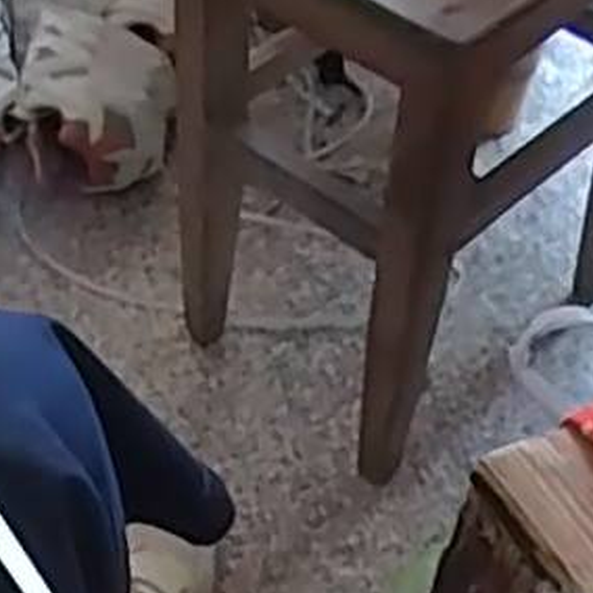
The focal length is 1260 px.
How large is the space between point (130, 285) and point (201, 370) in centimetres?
12.3

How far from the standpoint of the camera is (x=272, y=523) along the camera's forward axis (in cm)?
95.8

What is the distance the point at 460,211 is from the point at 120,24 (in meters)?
0.50

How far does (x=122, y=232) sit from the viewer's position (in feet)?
3.79

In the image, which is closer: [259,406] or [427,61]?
[427,61]

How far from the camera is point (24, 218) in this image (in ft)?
3.90

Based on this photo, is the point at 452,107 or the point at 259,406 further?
the point at 259,406

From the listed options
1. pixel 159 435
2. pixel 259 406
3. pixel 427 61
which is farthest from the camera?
pixel 259 406

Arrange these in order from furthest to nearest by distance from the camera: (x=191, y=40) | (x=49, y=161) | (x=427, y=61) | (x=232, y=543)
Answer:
(x=49, y=161)
(x=232, y=543)
(x=191, y=40)
(x=427, y=61)

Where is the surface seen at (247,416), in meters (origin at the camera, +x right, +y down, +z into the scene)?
(-0.040, 0.098, 1.023)

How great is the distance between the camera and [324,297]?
110.5 centimetres

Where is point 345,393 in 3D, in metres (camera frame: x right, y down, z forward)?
(0.040, 0.081, 1.046)

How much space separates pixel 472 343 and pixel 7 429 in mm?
715

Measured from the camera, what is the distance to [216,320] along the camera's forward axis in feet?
3.35

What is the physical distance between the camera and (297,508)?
0.97 m

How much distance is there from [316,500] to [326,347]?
152 mm

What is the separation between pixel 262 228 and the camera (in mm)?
1163

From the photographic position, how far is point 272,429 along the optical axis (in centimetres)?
101.7

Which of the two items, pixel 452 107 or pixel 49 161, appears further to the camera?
pixel 49 161

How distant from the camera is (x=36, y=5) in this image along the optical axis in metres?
1.19

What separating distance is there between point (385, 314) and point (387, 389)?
8.4cm

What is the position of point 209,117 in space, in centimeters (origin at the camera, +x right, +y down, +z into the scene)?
(-6.1, -12.5, 88.0)

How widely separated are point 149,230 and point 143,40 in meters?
0.18
